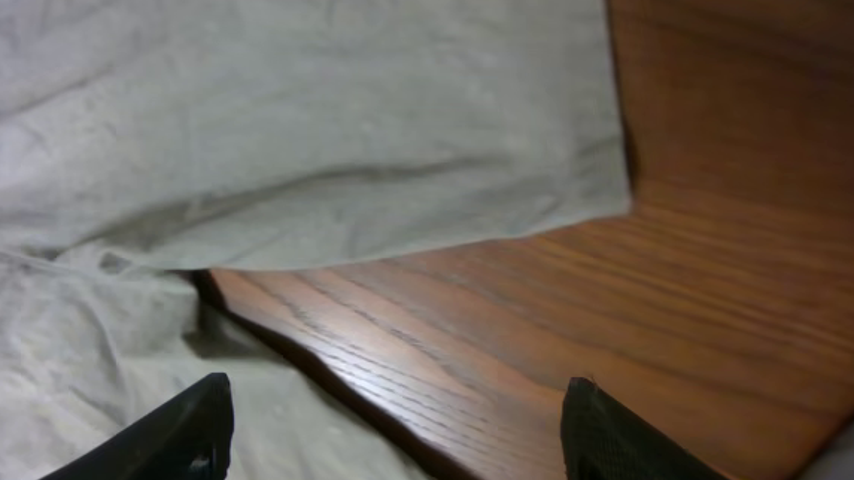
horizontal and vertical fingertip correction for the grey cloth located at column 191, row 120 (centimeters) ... 12.0 to the left, 1.8 up
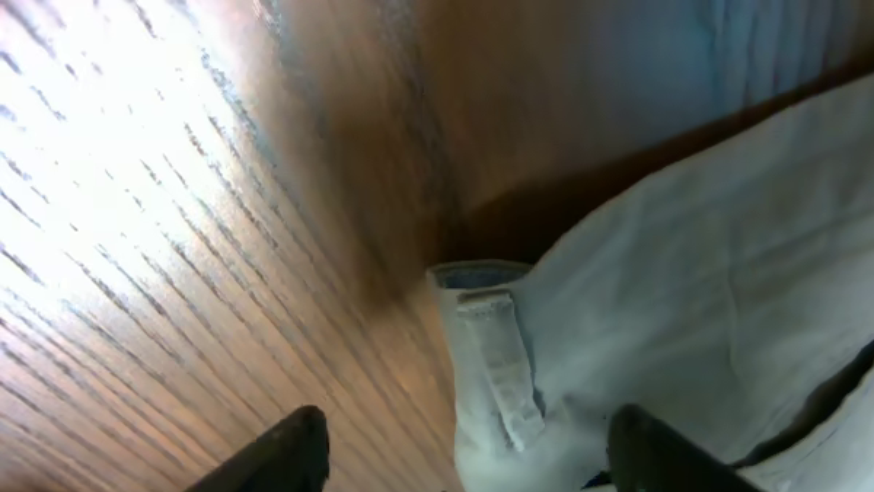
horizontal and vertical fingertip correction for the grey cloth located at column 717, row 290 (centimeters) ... 7.1 to the right, 0.6 up
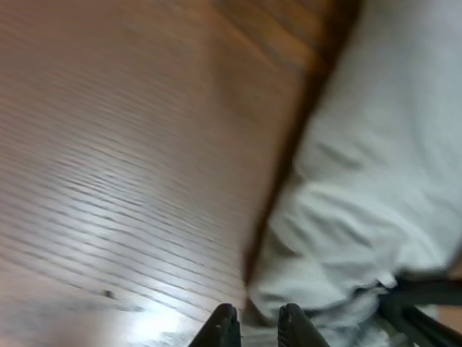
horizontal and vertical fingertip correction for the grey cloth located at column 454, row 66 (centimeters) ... 11.5 to the right, 5.0 up
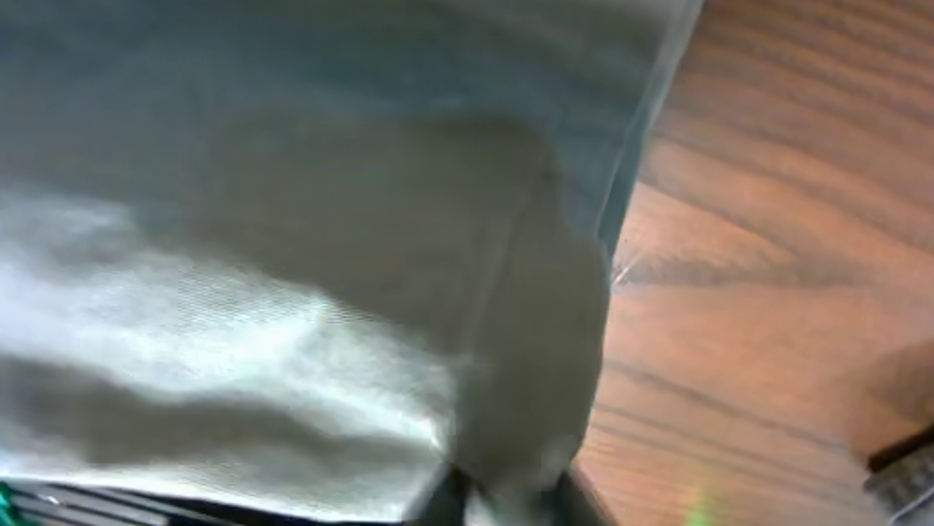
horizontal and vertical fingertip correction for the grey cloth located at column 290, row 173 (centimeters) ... 5.5 to the left, 4.1 up
